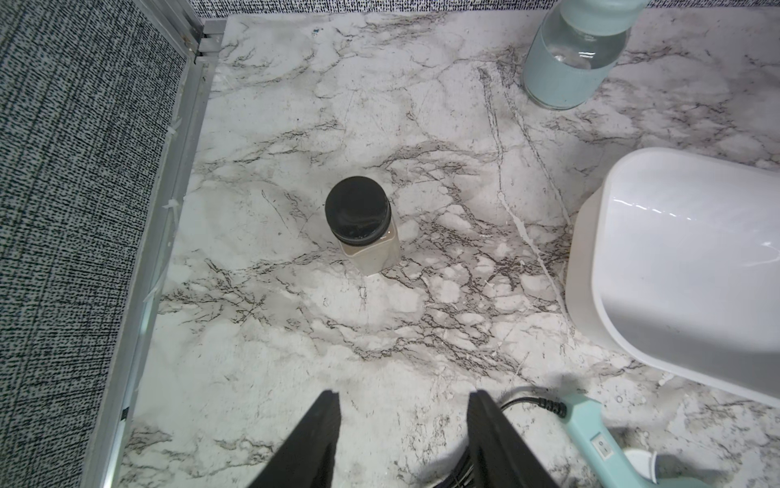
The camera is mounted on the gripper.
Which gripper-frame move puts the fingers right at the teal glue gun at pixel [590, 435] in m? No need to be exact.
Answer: 0.15m to the right, then 0.13m down, then 0.07m forward.
